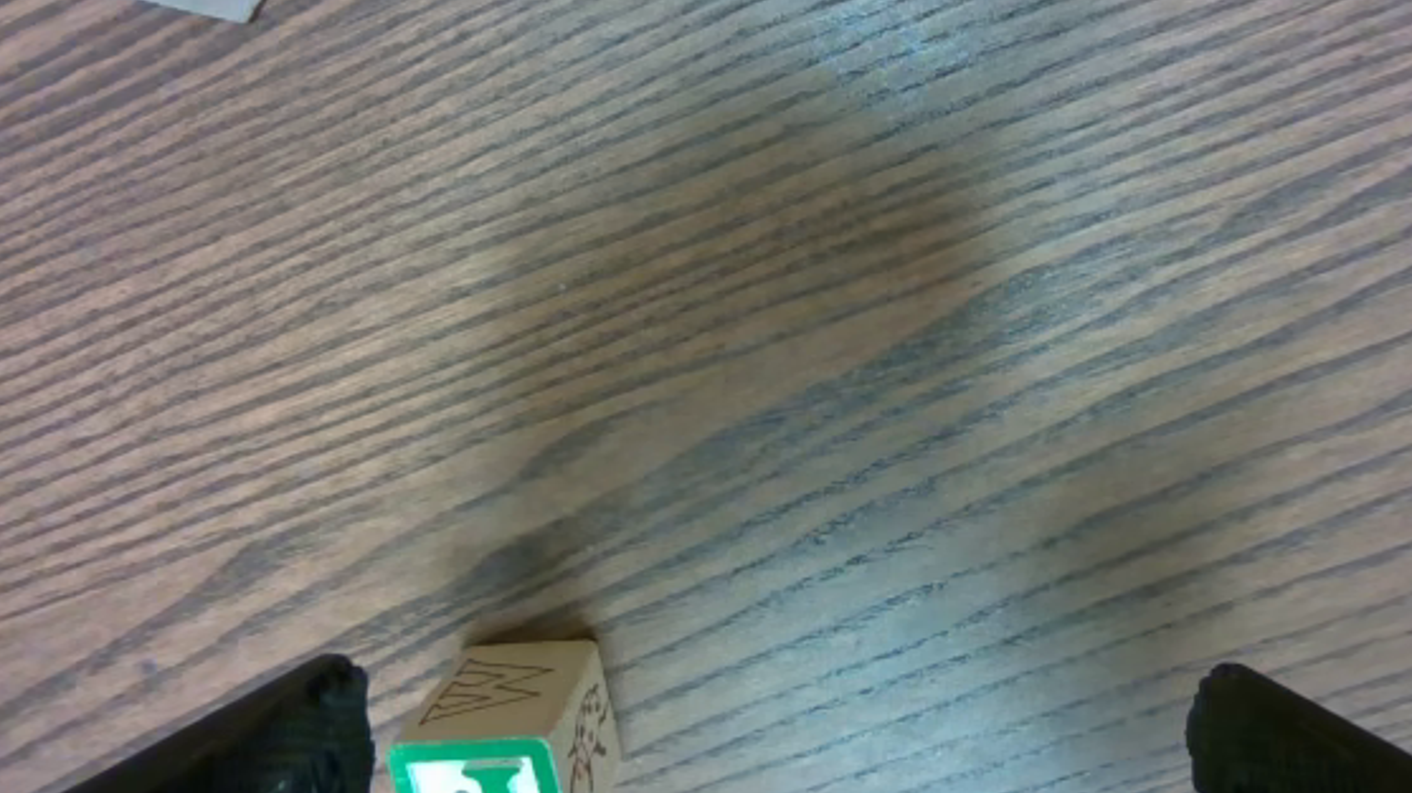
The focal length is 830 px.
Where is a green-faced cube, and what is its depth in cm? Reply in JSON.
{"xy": [505, 756], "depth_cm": 14.0}
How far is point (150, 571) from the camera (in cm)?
17.0
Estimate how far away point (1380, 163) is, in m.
0.136
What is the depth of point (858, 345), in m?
0.149
